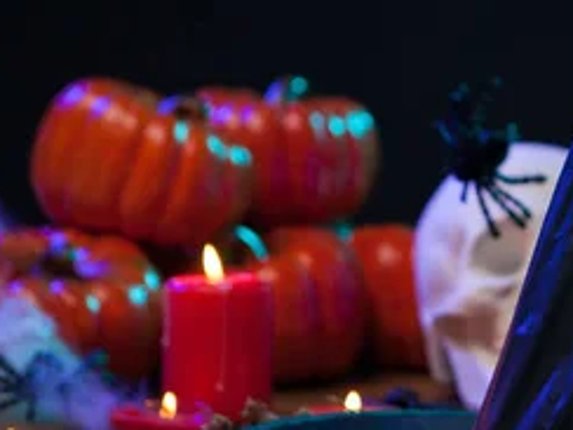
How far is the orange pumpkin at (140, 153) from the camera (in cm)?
156.8
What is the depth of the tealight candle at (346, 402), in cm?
144.9
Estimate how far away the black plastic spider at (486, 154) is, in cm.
148.3
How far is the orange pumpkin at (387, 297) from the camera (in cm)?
164.2
